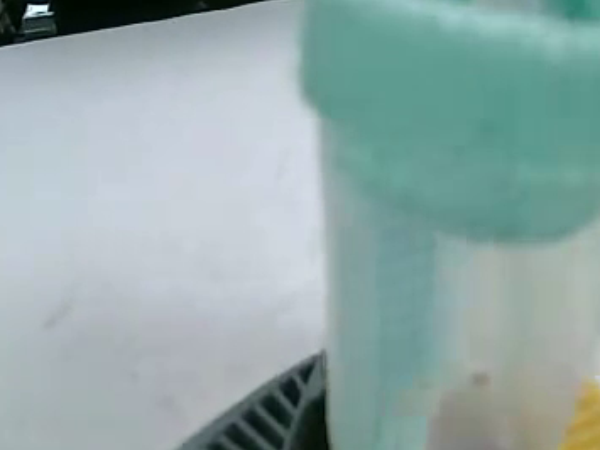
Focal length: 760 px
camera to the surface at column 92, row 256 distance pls around 33.2 centimetres
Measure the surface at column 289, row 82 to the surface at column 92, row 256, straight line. around 14.4 centimetres
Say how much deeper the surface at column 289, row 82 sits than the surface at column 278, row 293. around 10.4 centimetres
